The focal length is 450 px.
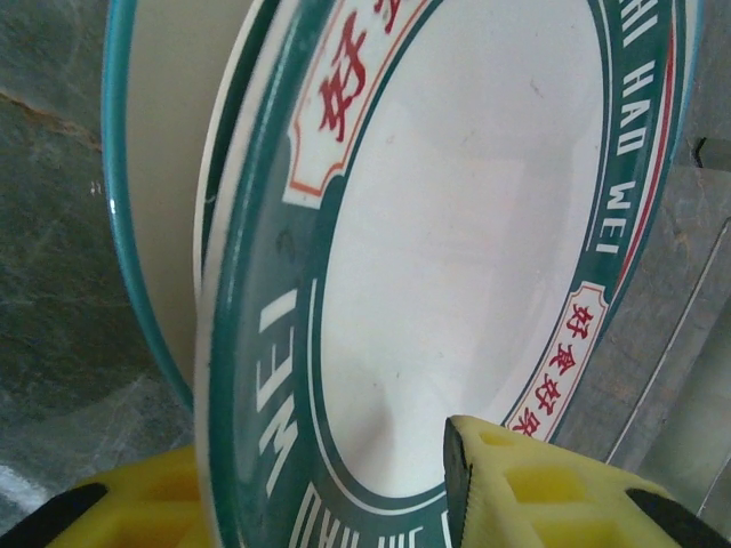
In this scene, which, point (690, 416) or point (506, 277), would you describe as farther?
point (690, 416)

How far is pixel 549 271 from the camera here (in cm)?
16.2

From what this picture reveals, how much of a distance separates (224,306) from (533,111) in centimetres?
11.3

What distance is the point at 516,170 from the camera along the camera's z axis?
5.26 inches

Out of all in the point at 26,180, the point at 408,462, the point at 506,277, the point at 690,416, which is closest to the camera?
the point at 26,180

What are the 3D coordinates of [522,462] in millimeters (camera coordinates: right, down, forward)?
(26, 30, 70)

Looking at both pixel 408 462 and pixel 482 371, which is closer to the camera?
pixel 408 462

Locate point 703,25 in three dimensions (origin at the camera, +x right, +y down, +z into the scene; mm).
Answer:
(161, -117, 209)

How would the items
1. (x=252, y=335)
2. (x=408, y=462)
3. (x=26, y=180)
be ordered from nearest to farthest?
(x=252, y=335) → (x=26, y=180) → (x=408, y=462)

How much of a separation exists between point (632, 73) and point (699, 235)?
0.742ft

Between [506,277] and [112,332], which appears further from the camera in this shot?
[506,277]

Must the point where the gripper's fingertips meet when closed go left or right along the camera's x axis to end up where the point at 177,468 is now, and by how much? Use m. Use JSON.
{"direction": "left", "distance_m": 0.031}

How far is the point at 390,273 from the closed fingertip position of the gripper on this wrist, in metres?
0.04

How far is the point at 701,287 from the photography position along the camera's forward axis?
0.27 m

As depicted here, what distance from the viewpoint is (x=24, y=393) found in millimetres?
87

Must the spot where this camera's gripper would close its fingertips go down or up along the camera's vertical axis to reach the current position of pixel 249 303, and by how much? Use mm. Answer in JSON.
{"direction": "up", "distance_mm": 31}

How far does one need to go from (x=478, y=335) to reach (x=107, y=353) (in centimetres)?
10.5

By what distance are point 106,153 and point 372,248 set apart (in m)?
0.06

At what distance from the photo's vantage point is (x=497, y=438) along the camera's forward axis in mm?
80

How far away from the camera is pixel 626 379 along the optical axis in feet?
1.02

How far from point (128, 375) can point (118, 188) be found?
51 mm

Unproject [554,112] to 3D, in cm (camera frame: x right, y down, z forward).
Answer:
(5.8, -4.8, 13.3)

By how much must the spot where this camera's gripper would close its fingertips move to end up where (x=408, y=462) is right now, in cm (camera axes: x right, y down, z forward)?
(1.2, 1.8, 3.1)

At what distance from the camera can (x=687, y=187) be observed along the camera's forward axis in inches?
10.41

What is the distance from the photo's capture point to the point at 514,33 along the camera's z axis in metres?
0.11

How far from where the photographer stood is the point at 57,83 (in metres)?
0.07

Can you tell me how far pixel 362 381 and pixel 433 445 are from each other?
0.04 metres
